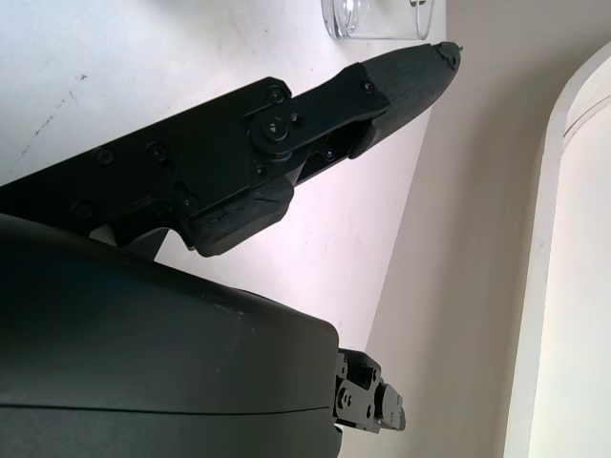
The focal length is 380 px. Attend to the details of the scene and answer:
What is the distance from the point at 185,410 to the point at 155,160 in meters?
0.047

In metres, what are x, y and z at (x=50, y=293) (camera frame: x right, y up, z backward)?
(-0.036, -0.009, -0.051)

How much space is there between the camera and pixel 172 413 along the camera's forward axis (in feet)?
0.203

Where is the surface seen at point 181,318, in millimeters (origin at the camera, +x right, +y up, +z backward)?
(-23, -15, -65)

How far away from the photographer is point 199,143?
0.079 m

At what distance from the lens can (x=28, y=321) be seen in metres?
0.048

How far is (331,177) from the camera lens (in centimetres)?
40.9

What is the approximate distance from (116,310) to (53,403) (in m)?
0.014

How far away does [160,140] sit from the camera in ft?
0.249

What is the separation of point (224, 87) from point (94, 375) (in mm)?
201

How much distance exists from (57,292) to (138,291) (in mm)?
11

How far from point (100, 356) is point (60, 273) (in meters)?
0.013

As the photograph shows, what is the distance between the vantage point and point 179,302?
0.212ft

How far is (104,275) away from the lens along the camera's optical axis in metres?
0.056

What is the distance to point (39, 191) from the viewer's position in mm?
66

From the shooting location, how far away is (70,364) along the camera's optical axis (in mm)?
51

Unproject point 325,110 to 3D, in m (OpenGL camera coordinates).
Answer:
(0.003, 0.029, -0.090)
